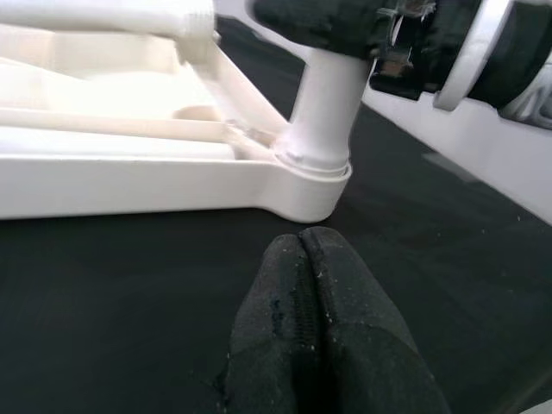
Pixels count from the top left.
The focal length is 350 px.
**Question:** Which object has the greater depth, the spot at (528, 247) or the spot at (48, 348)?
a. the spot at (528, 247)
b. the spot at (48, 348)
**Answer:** a

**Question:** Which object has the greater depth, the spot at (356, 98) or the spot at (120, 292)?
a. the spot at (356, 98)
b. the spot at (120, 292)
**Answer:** a

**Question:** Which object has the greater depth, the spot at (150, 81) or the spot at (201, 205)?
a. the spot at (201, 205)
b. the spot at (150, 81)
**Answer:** b

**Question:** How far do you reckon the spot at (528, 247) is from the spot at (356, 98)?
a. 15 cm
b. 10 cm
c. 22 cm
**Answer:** c

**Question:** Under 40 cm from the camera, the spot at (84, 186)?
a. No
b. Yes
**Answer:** b

